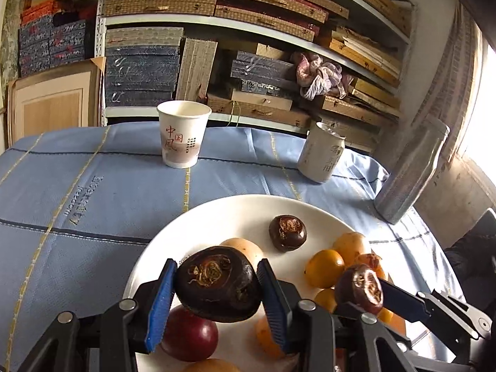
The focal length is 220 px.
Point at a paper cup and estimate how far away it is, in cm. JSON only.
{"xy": [183, 120], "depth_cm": 24.4}
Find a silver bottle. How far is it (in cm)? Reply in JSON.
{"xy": [394, 202], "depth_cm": 27.9}
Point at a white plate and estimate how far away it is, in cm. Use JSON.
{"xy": [211, 223], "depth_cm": 19.6}
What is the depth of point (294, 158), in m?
0.378
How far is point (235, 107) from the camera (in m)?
1.040
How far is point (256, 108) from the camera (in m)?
1.058
